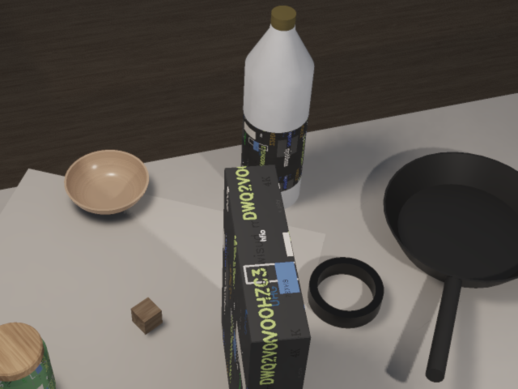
Range to the bowl located at (x=106, y=181)?
a. 4.1 ft
b. 8.1 ft
a
What depth would a depth sensor at the camera report for the box located at (x=261, y=286)?
a. 2.5 ft
b. 1.4 ft
a
Find the distance between the box located at (x=261, y=286) and the bowl located at (x=106, y=181).
a. 1.7 ft
b. 3.4 ft
a
Please report the distance between the lens and the pan located at (x=455, y=230).
a. 6.0 ft
b. 9.0 ft
c. 2.6 ft
d. 3.9 ft
d
